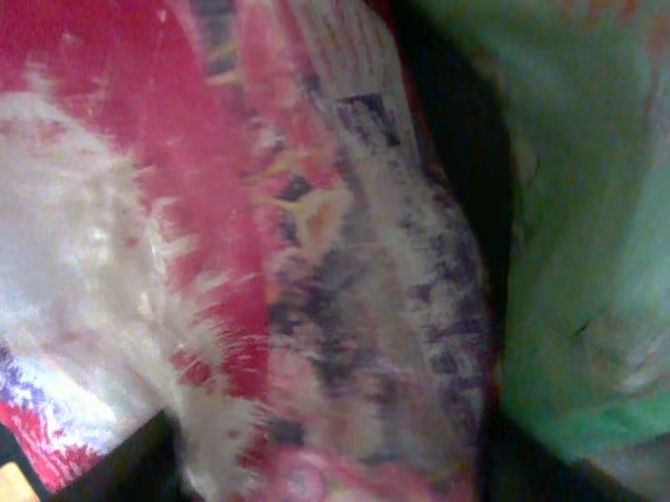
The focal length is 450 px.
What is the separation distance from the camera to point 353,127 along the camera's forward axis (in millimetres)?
71

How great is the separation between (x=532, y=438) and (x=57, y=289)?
0.296 ft

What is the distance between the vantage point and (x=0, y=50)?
0.278 ft

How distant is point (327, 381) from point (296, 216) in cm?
2.6

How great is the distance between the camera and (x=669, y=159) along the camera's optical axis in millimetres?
107

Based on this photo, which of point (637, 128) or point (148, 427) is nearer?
point (148, 427)

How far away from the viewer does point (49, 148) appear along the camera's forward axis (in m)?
0.083

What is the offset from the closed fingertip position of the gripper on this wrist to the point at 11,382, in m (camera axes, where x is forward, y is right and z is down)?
(0.003, -0.069, -0.005)

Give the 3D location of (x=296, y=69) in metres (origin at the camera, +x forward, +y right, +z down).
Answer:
(0.070, -0.006, -0.028)

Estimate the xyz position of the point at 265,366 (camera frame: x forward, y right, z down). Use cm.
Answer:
(7.1, -1.1, 1.8)

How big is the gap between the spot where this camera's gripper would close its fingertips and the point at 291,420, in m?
0.026

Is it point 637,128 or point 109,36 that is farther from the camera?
point 637,128

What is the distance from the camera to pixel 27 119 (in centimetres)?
8.4

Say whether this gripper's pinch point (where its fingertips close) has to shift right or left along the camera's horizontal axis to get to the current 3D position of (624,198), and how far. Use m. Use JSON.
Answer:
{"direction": "right", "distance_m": 0.072}

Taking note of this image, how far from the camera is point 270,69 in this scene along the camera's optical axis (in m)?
0.070

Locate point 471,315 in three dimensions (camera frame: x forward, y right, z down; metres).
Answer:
(0.075, 0.022, 0.011)

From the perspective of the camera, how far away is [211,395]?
72 mm

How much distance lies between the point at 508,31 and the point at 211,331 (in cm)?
9.7

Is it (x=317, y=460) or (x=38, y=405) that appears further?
(x=38, y=405)

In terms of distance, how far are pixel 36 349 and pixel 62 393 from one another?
0.010 m

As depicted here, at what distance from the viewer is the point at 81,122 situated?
0.261 feet

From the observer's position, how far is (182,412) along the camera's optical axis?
0.075m

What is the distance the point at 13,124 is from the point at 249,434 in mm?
73
